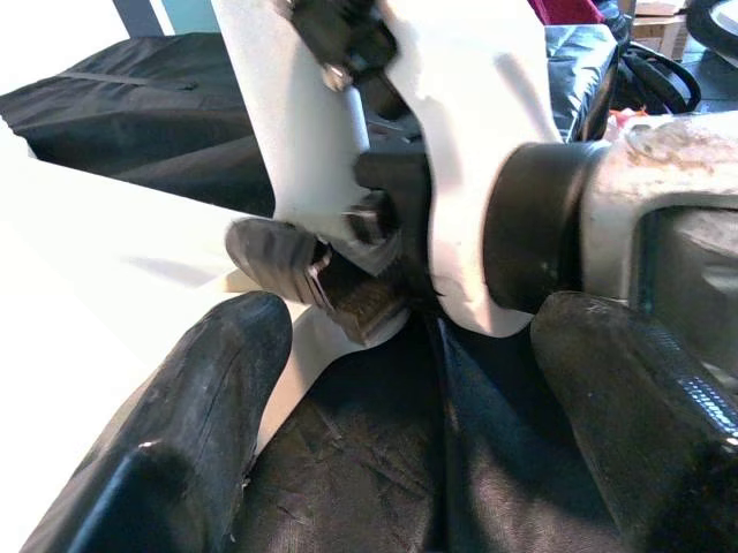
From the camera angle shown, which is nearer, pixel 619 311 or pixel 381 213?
pixel 619 311

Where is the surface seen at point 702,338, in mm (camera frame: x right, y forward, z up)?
(55, 75, -9)

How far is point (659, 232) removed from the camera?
77 mm

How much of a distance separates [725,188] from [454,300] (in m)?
0.056

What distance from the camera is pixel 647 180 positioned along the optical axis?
78mm

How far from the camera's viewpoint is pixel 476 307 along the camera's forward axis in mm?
106

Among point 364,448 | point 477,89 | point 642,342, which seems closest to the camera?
point 642,342

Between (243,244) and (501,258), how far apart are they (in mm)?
80

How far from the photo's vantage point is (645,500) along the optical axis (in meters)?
0.065

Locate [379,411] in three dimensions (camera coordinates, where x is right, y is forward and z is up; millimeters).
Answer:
(2, 137, -39)

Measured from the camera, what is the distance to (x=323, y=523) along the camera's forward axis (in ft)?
0.383

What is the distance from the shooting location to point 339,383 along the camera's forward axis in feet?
0.482

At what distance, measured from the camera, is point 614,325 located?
0.073 metres

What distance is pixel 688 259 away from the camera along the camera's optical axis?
7.4 centimetres

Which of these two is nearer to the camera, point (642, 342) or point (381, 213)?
point (642, 342)

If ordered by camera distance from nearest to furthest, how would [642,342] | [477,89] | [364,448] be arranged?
[642,342], [477,89], [364,448]

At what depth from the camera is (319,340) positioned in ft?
0.473

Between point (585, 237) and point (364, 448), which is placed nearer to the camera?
point (585, 237)

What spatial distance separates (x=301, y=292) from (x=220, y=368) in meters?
0.061

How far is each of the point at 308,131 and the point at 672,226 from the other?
0.298 feet

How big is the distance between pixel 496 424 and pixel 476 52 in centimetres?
9.6

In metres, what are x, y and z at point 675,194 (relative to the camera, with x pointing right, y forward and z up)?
(0.050, 0.074, 0.014)

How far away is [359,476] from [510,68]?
4.26 inches
